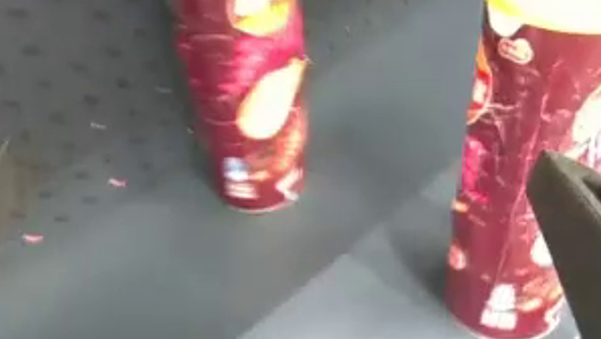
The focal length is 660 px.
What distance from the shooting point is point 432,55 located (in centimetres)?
61.6

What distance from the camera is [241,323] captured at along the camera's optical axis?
0.398 meters

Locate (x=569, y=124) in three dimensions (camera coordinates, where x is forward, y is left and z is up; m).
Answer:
(0.273, -0.104, 0.017)

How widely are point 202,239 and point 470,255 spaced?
0.598 feet

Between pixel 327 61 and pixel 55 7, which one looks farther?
pixel 327 61

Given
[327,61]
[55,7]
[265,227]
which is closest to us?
[55,7]

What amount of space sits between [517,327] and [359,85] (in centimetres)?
26.7

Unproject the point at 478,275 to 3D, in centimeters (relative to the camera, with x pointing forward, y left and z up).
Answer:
(35.8, -9.3, -5.6)

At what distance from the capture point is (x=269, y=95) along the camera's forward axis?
40.2 centimetres

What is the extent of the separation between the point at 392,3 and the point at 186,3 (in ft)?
0.995

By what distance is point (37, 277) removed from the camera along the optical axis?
0.421m

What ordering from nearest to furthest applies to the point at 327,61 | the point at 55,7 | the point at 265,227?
the point at 55,7, the point at 265,227, the point at 327,61

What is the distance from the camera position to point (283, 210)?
47.1cm

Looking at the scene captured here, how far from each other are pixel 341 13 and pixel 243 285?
0.262 m

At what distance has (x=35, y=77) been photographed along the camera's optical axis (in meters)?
0.382

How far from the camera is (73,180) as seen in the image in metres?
0.435

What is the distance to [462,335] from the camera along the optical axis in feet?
1.292

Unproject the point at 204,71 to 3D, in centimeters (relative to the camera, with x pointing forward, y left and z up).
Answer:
(38.5, 5.6, 5.7)

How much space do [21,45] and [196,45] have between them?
0.101 m

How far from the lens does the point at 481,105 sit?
291mm

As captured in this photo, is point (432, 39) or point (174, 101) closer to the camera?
point (174, 101)

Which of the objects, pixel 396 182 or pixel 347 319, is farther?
pixel 396 182

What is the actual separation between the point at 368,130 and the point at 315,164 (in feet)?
0.196
